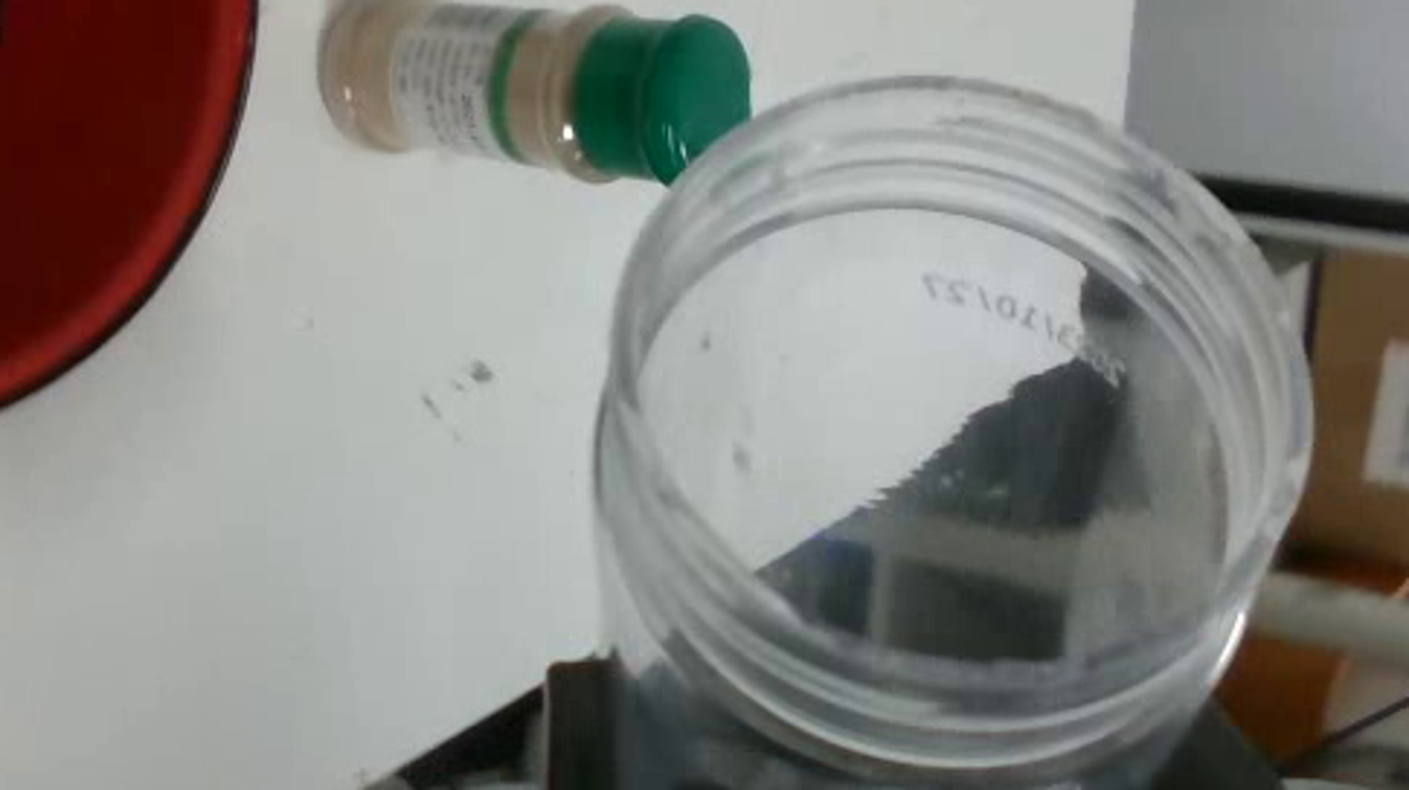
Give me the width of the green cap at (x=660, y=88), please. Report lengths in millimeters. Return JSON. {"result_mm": 38}
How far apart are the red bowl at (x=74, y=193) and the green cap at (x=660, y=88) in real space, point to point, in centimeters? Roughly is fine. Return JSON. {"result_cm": 12}
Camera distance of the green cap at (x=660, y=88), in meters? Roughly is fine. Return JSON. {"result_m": 0.36}
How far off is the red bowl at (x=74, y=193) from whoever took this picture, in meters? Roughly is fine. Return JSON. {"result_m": 0.33}
